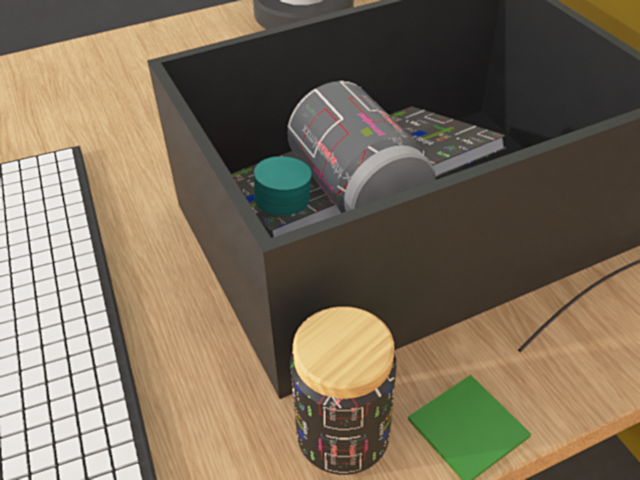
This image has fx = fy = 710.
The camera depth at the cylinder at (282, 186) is 53.8 cm.
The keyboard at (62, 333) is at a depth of 60.0 cm.
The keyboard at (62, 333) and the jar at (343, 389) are 28.2 cm apart.
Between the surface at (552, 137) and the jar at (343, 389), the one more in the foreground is the jar at (343, 389).
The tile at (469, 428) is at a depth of 54.1 cm.
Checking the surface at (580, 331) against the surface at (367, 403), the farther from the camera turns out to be the surface at (580, 331).
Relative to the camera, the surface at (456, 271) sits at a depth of 56.4 cm.
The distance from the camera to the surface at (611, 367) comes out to 58.3 cm.
